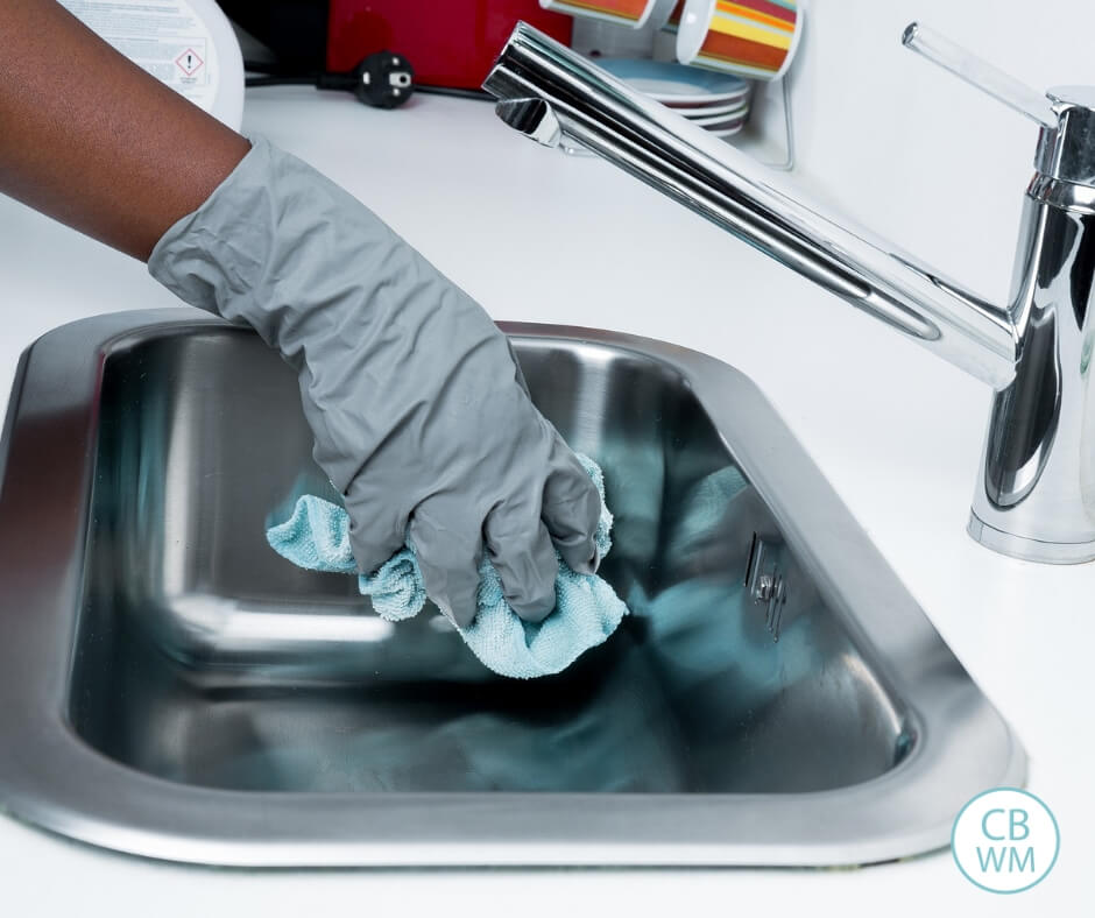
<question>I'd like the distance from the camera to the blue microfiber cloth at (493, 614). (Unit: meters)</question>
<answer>0.83 meters</answer>
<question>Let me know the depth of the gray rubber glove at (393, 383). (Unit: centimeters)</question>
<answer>80 centimeters</answer>
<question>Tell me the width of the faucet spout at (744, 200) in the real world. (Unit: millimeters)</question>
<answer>26 millimeters</answer>
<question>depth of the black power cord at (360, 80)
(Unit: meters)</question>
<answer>1.37 meters</answer>
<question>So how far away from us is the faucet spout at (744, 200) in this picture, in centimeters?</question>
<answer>73 centimeters</answer>
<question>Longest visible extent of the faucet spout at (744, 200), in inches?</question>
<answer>9 inches</answer>
